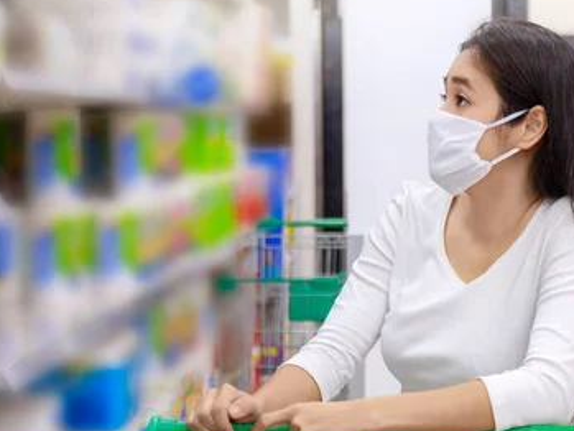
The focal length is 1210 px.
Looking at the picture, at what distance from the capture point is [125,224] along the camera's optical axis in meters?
2.91

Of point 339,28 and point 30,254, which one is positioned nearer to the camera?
point 30,254

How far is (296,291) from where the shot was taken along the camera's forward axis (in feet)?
11.5

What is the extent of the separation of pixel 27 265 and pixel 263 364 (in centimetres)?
151

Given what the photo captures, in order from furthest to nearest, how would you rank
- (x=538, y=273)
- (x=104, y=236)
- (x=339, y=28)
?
(x=339, y=28), (x=104, y=236), (x=538, y=273)

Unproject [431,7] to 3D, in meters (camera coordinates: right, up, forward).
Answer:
(0.37, 0.53, 3.07)

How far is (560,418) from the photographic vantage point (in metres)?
1.79

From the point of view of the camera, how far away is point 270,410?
1.86 m

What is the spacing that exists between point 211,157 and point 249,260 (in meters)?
0.37

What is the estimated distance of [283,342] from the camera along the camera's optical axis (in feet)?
11.7

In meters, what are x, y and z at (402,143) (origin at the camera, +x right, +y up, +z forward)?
(0.30, 0.19, 3.13)

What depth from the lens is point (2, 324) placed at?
2.24m

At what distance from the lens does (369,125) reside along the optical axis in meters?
3.14

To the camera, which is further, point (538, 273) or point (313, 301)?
point (313, 301)

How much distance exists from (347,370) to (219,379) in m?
2.04

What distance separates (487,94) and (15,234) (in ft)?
3.14

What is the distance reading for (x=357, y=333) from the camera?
204 centimetres

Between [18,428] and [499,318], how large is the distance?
3.09 ft

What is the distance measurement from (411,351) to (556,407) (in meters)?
0.28

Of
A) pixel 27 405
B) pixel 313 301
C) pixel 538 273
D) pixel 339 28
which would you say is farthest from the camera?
pixel 339 28

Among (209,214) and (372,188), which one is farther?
(209,214)

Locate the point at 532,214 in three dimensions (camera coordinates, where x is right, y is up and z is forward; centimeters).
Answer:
(40, 0, 196)

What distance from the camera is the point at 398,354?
199cm
